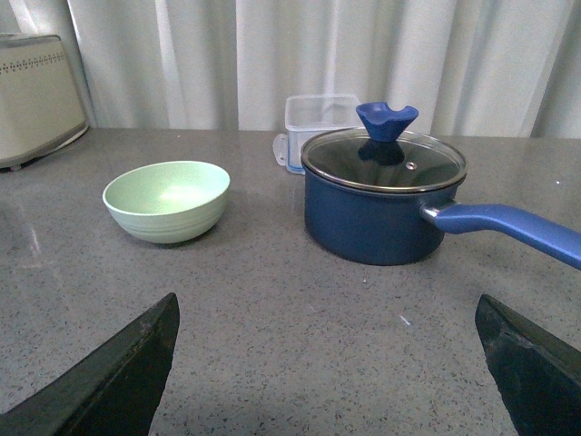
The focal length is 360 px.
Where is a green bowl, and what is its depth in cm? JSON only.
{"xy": [166, 202], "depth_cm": 45.2}
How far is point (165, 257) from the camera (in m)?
0.38
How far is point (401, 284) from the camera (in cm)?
34.4
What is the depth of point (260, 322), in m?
0.30
